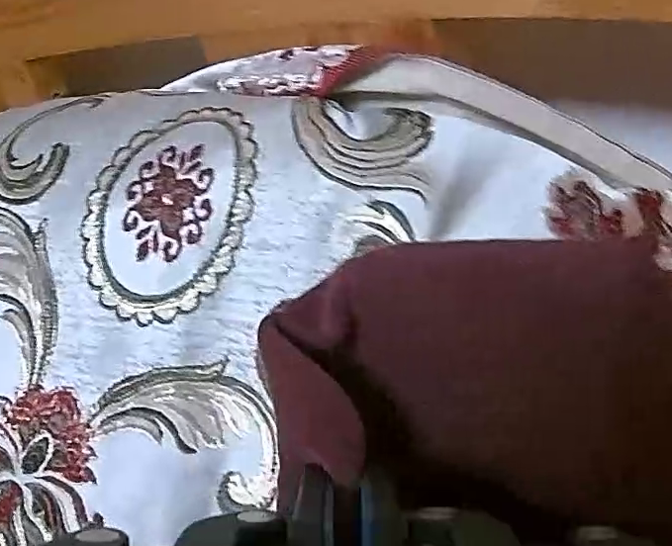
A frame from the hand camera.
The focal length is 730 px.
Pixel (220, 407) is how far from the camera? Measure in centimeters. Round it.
22 cm

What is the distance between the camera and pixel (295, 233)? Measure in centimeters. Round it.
22 cm

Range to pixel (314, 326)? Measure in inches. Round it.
6 in

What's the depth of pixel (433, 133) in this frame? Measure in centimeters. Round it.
22 cm

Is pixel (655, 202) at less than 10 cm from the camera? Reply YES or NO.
NO

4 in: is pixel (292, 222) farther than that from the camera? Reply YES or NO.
YES

